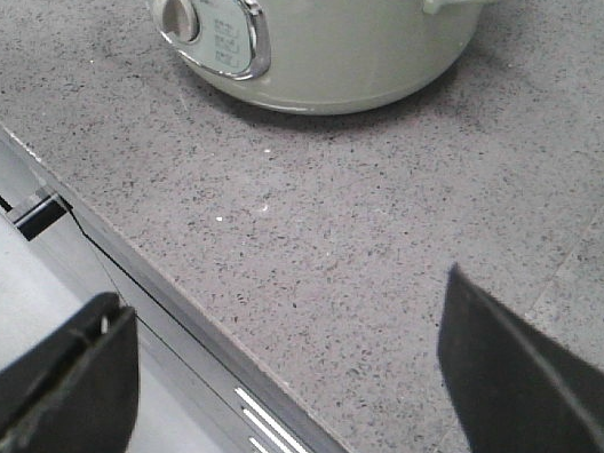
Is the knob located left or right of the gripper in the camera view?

Left

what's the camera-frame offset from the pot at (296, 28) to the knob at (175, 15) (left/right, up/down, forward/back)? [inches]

2.9 inches left, then 0.5 inches up, then 1.0 inches forward

